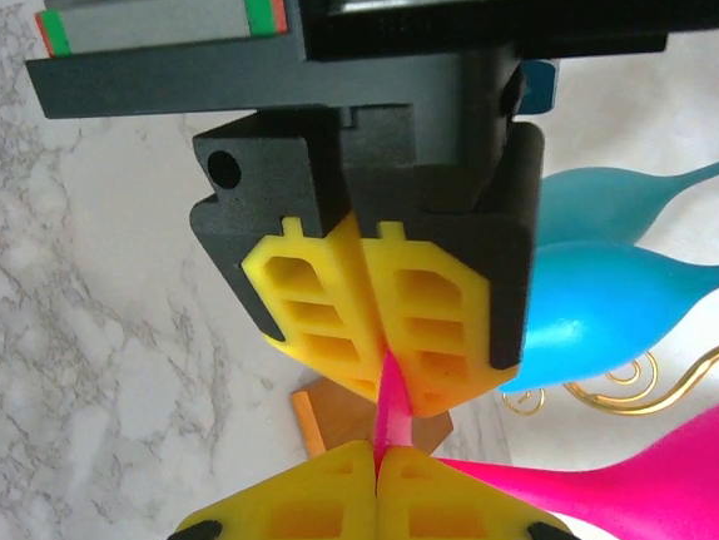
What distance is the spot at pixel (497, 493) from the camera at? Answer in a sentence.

The distance from the camera to the spot at pixel (497, 493) is 7.1 cm.

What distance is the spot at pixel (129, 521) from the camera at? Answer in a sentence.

The distance from the camera to the spot at pixel (129, 521) is 26.6 cm.

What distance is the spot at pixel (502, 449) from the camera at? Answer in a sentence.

The distance from the camera to the spot at pixel (502, 449) is 69.2 cm.

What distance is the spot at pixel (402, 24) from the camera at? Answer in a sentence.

The distance from the camera to the spot at pixel (402, 24) is 6.1 cm.

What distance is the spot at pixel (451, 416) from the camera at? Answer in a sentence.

The distance from the camera to the spot at pixel (451, 416) is 59.3 cm.

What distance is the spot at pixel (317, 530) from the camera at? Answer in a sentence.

The distance from the camera to the spot at pixel (317, 530) is 7.2 cm.

